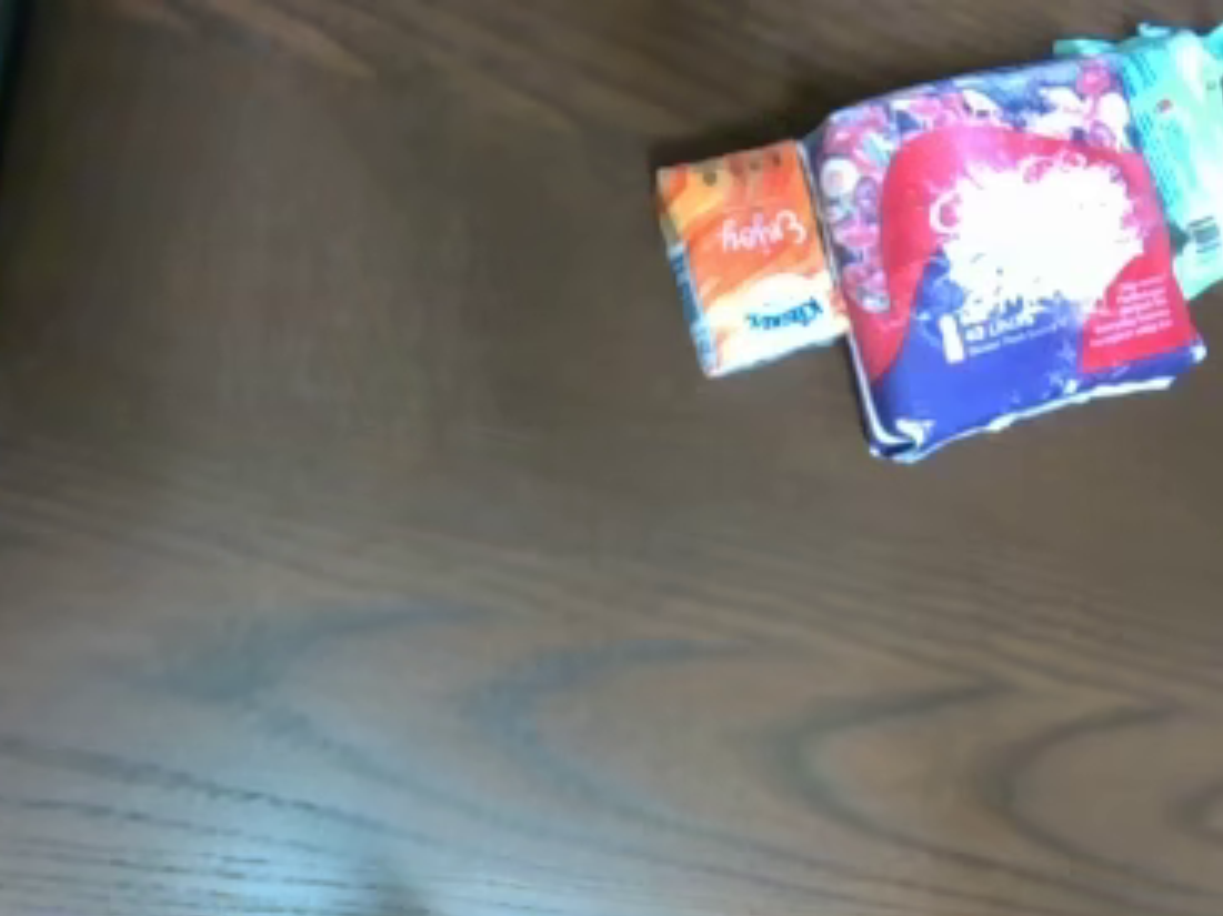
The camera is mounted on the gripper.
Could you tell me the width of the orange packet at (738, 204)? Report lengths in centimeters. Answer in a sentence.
In reality, the orange packet at (738, 204) is 5.2 cm wide.
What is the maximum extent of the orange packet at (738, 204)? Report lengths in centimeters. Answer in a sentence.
The true length of the orange packet at (738, 204), not its pixel size, is 7.3 cm.
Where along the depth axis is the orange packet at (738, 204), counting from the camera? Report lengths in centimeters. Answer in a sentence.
The range from the camera to the orange packet at (738, 204) is 38.5 cm.
